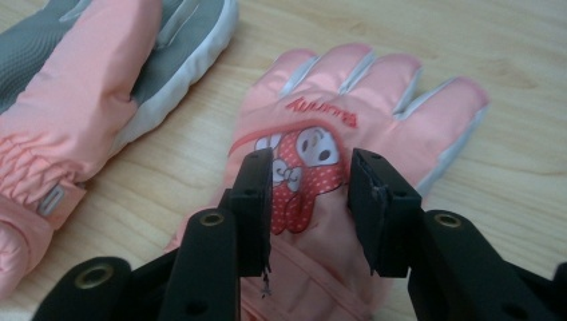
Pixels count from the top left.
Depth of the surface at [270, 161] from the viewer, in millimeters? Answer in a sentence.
Relative to the camera, the surface at [270, 161] sits at a depth of 98 mm.

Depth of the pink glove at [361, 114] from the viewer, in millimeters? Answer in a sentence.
Relative to the camera, the pink glove at [361, 114] sits at a depth of 134 mm.

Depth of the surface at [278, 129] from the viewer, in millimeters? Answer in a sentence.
Relative to the camera, the surface at [278, 129] sits at a depth of 127 mm.

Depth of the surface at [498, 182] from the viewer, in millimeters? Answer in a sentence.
Relative to the camera, the surface at [498, 182] sits at a depth of 164 mm.

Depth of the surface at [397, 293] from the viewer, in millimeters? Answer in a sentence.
Relative to the camera, the surface at [397, 293] sits at a depth of 135 mm.

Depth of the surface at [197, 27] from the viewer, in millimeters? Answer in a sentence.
Relative to the camera, the surface at [197, 27] sits at a depth of 165 mm.

